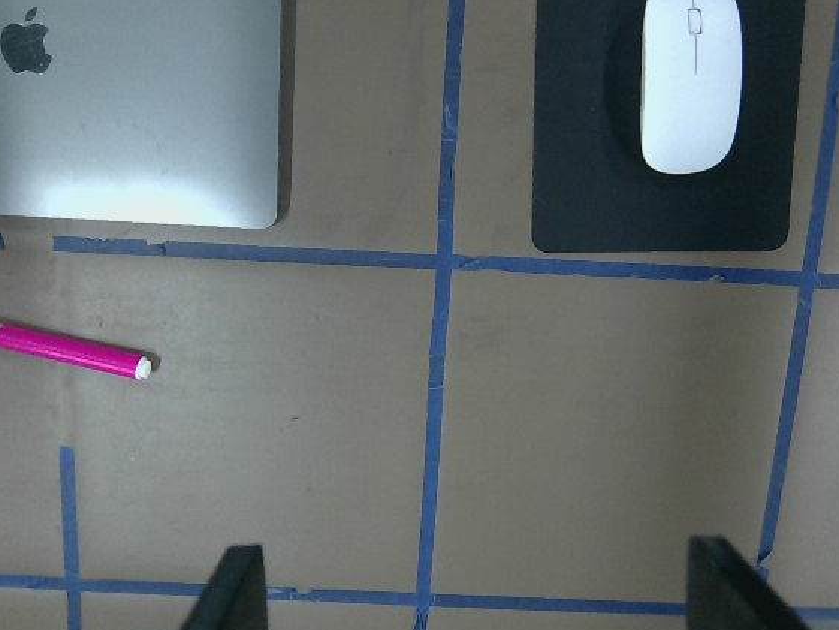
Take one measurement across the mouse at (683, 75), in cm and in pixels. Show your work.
Real size ~ 6.0 cm
Edges: (642, 75), (743, 77)
Size in the image = sqrt((743 - 642)**2 + (77 - 75)**2) = 101 px
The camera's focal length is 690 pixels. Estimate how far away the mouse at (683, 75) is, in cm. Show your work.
Depth = focal length * real size / size in the image = 690 * 6.0 / 101 = 41.0 cm
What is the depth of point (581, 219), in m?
0.44
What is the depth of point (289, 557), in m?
0.48
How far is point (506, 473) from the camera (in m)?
0.47
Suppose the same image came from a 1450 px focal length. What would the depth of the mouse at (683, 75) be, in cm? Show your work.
Depth = focal length * real size / size in the image = 1450 * 6.0 / 101 = 86.1 cm
